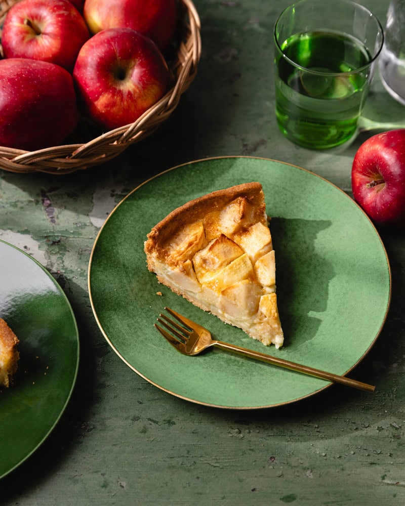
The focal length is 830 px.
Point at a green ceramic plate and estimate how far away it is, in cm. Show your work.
Pixel: (305, 286)
Edges: (90, 292), (390, 278)
Size in pixels = √((390 - 90)² + (292 - 278)²) = 300 px
Real size ≈ 21.1 cm
Distance = focal length · real size / size in pixels = 830 · 21.1 / 300 = 58.4 cm
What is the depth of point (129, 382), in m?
0.558
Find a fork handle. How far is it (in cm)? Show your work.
Pixel: (295, 366)
Edges: (214, 343), (374, 389)
Size in pixels = √((374 - 214)² + (389 - 343)²) = 166 px
Real size ≈ 10.7 cm
Distance = focal length · real size / size in pixels = 830 · 10.7 / 166 = 53.5 cm
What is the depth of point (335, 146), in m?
0.666
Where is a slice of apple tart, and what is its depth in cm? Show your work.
Pixel: (221, 259)
Edges: (185, 203), (278, 347)
Size in pixels = √((278 - 185)² + (347 - 203)²) = 171 px
Real size ≈ 12.0 cm
Distance = focal length · real size / size in pixels = 830 · 12.0 / 171 = 58.2 cm
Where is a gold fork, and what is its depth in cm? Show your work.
Pixel: (204, 340)
Edges: (154, 324), (374, 389)
Size in pixels = √((374 - 154)² + (389 - 324)²) = 229 px
Real size ≈ 15.5 cm
Distance = focal length · real size / size in pixels = 830 · 15.5 / 229 = 56.2 cm
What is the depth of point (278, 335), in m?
0.555
